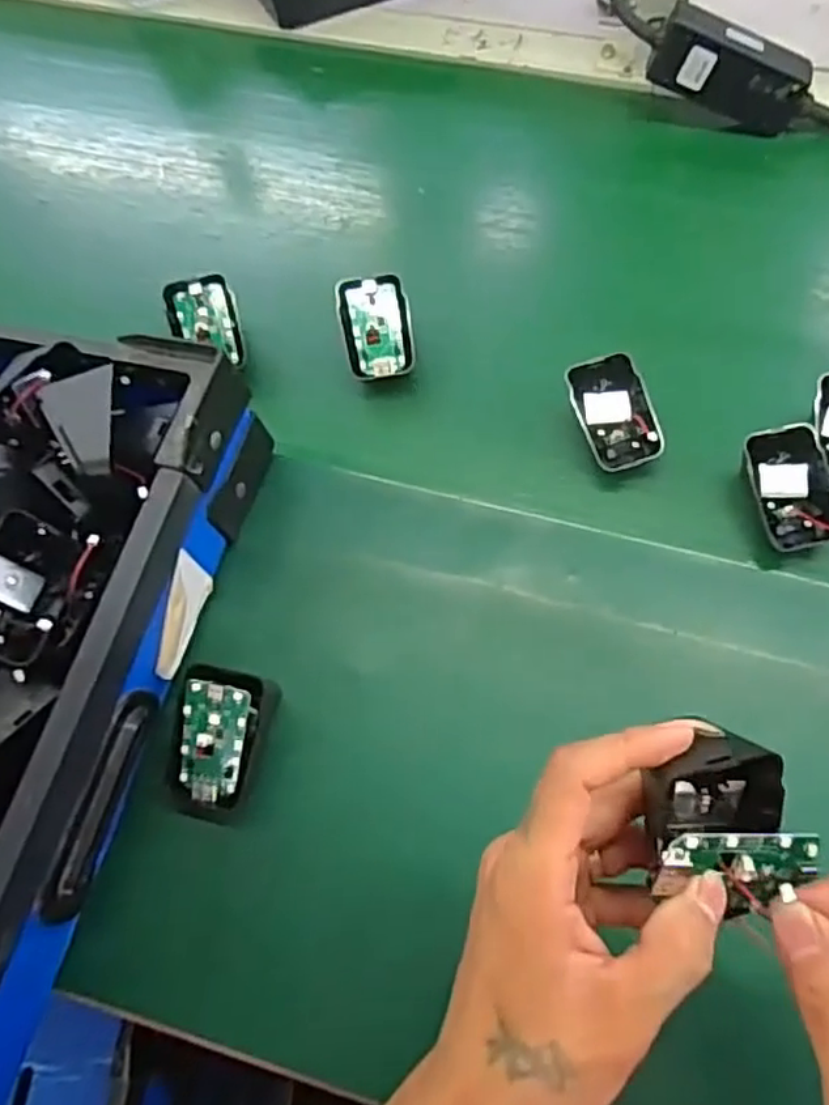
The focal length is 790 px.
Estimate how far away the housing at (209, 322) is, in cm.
51.6
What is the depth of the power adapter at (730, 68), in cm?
58.7
